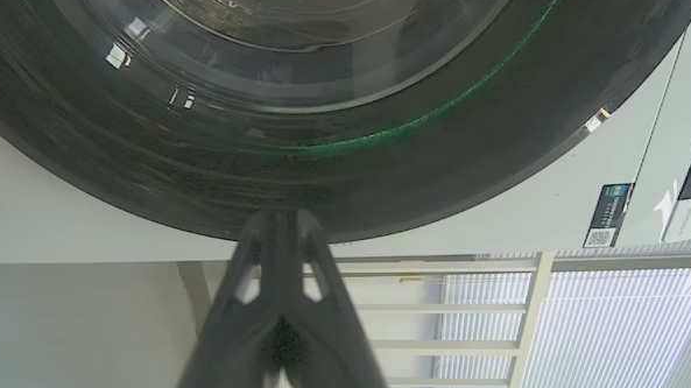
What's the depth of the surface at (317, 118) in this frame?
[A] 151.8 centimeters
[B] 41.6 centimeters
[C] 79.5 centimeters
B
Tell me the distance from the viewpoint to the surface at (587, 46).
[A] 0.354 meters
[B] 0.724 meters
A
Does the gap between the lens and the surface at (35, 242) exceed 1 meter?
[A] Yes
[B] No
B
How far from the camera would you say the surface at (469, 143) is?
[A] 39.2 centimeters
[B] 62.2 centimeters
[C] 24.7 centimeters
A
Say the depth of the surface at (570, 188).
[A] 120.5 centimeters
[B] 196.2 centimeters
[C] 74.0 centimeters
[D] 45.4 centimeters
D
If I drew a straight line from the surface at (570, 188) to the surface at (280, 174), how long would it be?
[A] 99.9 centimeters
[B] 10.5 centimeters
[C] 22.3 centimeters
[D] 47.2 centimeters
C
